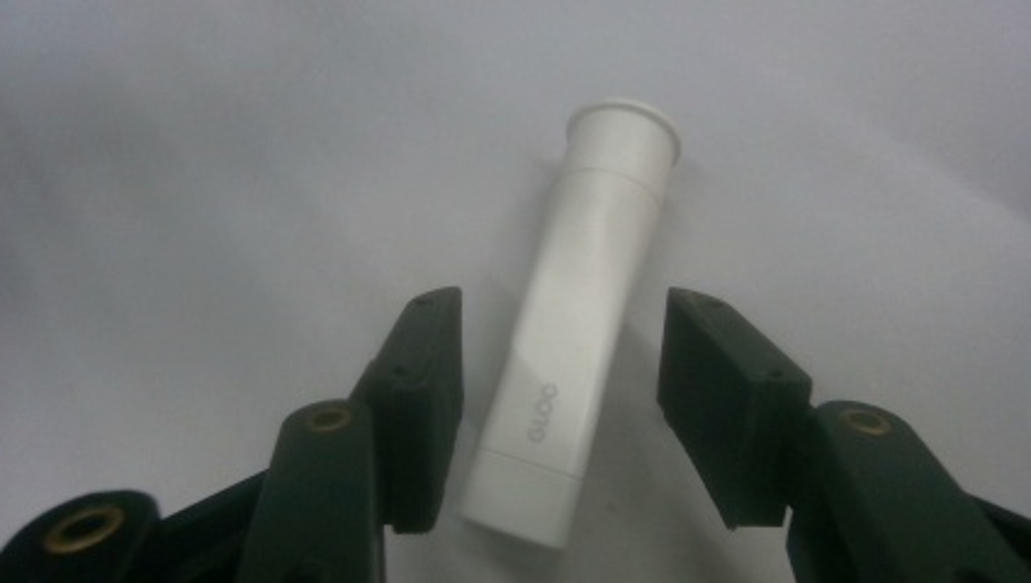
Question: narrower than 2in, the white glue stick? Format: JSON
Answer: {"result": true}

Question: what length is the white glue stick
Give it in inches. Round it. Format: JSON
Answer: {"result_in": 3}

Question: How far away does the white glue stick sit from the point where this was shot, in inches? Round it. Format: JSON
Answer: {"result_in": 4}

